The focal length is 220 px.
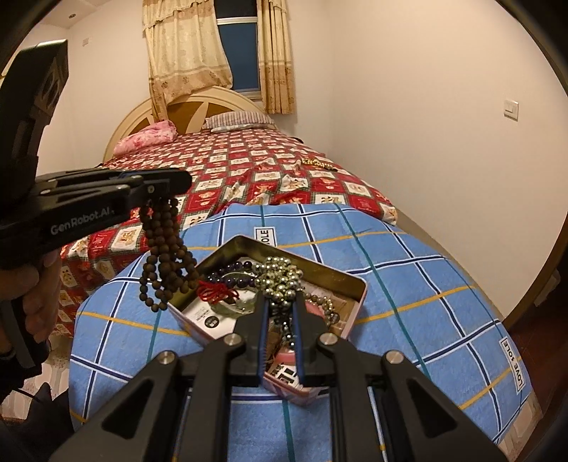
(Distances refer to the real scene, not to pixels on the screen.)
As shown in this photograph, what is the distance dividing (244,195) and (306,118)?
2.090 metres

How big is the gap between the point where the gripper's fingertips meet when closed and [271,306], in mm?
18

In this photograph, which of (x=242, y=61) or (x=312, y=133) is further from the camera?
(x=312, y=133)

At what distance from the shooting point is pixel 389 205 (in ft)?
1.887

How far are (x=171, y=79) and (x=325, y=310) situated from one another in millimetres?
2333

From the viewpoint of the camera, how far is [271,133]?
58.17 inches

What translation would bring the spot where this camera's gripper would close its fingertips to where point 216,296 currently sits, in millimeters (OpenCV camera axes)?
(-72, 27, 116)

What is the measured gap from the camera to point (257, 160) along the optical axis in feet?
2.710

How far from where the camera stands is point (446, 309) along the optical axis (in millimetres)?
218

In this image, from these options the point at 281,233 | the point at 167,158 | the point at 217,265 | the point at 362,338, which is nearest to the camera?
the point at 362,338

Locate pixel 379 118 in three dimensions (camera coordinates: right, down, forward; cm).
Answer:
(79.6, -96.5, 135.6)

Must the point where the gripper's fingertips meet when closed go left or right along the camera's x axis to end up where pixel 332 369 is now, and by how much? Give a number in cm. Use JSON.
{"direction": "right", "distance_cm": 1.8}

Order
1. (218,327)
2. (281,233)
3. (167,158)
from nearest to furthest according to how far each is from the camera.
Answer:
(218,327), (281,233), (167,158)

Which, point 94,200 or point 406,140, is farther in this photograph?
point 406,140

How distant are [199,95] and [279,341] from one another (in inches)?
90.19

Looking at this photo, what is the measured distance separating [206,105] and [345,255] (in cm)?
215.8

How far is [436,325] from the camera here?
0.206 m

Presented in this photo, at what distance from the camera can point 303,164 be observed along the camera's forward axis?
740 millimetres

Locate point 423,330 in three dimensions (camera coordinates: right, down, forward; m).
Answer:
(0.180, 0.107, 0.207)

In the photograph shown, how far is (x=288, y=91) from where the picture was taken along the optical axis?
1848 mm

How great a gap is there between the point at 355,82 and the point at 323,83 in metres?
0.575

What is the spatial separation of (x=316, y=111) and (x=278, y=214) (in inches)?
87.89

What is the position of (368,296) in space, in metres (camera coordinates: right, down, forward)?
(0.123, 0.071, 0.267)

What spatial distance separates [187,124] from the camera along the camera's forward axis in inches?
72.41

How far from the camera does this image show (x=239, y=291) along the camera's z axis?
281 millimetres

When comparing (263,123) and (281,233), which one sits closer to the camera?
(281,233)

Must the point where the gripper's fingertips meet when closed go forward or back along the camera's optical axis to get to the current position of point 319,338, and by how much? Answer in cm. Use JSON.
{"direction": "back", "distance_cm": 5.2}
